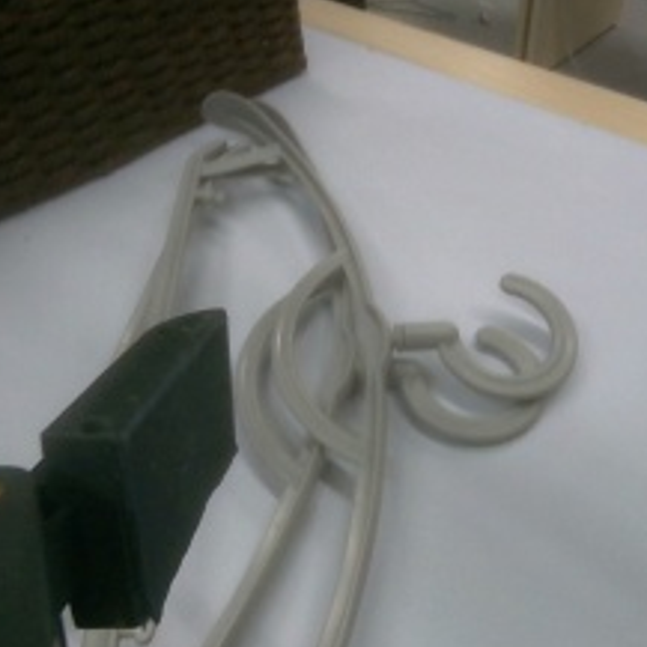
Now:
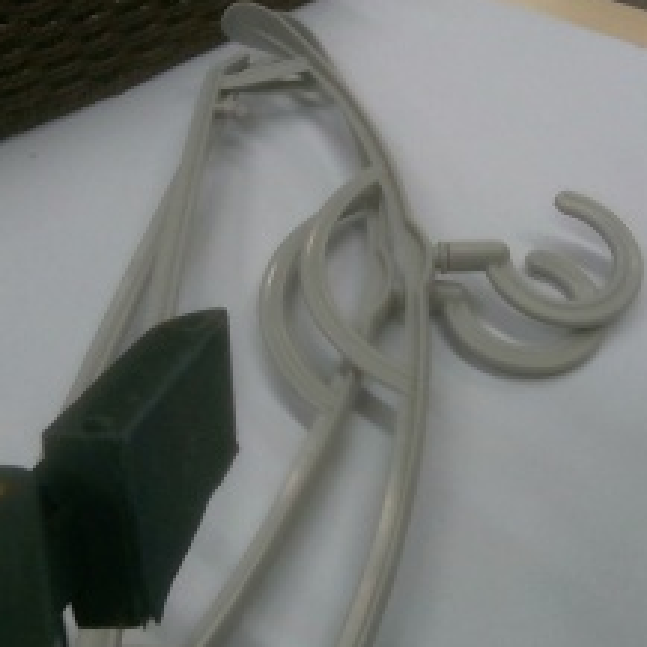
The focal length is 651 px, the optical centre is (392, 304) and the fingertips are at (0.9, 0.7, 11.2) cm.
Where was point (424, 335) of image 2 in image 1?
[381, 406]
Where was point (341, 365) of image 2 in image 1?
[307, 440]
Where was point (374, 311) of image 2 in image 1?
[337, 388]
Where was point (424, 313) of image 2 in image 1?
[381, 387]
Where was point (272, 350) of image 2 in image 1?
[247, 427]
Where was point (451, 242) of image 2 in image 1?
[406, 324]
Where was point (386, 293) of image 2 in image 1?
[348, 371]
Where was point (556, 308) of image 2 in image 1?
[500, 383]
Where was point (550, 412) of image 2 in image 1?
[496, 478]
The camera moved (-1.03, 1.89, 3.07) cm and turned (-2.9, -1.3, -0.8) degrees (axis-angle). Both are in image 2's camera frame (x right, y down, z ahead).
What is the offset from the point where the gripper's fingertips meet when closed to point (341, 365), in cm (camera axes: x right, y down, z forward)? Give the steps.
Same point in image 1: (307, 440)
Lens distortion: small
With the camera's turn undone = (307, 440) rotated by (2.9, 1.3, 0.8) degrees = (321, 405)
Disparity in y = 405 - 365 = 40 px
Pixels from centre = 405 - 304 = 101 px
Depth = (focal length * move down - pixels from centre * move ahead) / disparity = (651 * 1.89 - 101 * 3.07) / 40 = (1230.39 - 310.07) / 40 = 920.32 / 40 = 23.0 cm
Right of the camera = (x - centre x) * depth / focal length = (341 - 392) * 23.0 / 651 = -1.8 cm
Down from the camera = (y - centre y) * depth / focal length = (365 - 304) * 23.0 / 651 = 2.2 cm
Offset = (right, down, depth) - fingertips = (-1.8, 2.2, 23.0) - (0.9, 0.7, 11.2) = (-2.7, 1.5, 11.8) cm
Would the fingertips close on that exact spot? no
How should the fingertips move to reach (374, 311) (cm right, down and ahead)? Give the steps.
Same point in image 1: (337, 388)
Lens distortion: small
With the camera's turn undone = (337, 388) rotated by (2.9, 1.3, 0.8) degrees = (351, 354)
Disparity in y = 354 - 311 = 43 px
Pixels from centre = 354 - 304 = 50 px
Depth = (focal length * move down - pixels from centre * move ahead) / disparity = (651 * 1.89 - 50 * 3.07) / 43 = (1230.39 - 153.5) / 43 = 1076.89 / 43 = 25.0 cm
Right of the camera = (x - centre x) * depth / focal length = (374 - 392) * 25.0 / 651 = -0.7 cm
Down from the camera = (y - centre y) * depth / focal length = (311 - 304) * 25.0 / 651 = 0.3 cm
Offset = (right, down, depth) - fingertips = (-0.7, 0.3, 25.0) - (0.9, 0.7, 11.2) = (-1.6, -0.4, 13.8) cm
Would the fingertips close on that exact spot? no
